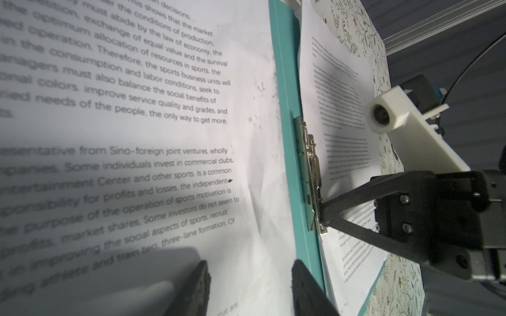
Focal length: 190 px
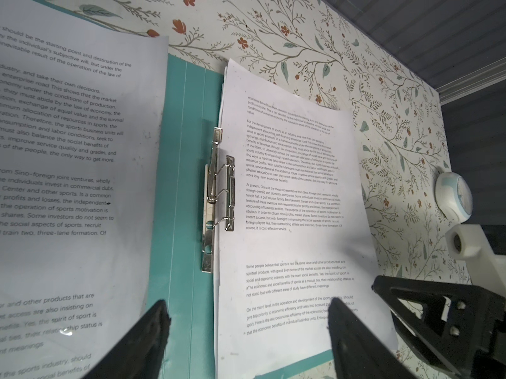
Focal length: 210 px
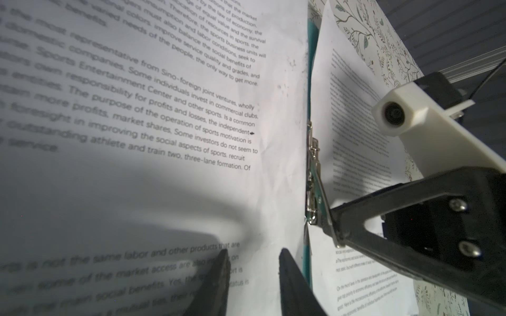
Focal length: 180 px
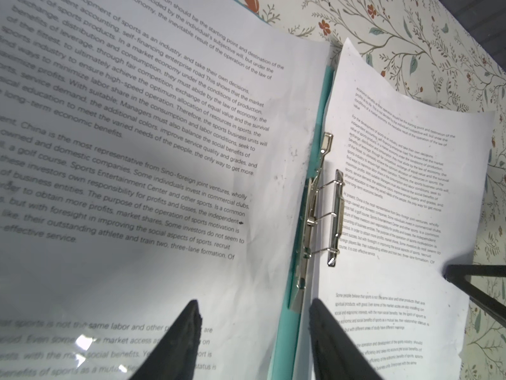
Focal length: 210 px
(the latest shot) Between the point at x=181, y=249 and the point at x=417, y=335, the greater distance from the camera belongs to the point at x=417, y=335.
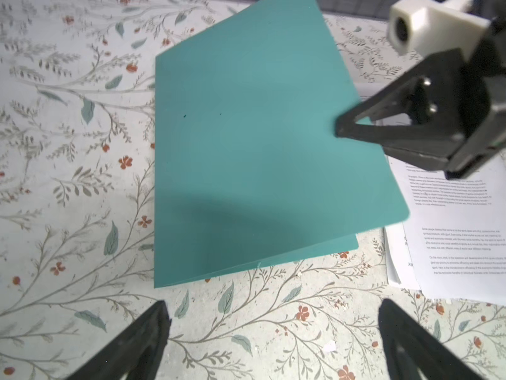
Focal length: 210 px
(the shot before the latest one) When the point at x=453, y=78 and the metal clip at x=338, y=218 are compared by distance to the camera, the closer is the metal clip at x=338, y=218.
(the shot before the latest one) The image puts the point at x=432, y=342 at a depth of 233mm.
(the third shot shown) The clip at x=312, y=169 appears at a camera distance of 141mm.
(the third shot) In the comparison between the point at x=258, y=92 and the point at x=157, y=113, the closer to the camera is the point at x=157, y=113.
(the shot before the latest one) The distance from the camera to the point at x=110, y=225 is 115mm.
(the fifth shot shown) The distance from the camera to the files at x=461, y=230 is 300mm.
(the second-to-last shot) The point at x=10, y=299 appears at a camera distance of 96mm.
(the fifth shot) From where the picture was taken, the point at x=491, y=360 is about 240mm away.
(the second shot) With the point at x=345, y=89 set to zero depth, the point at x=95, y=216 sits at -216mm.
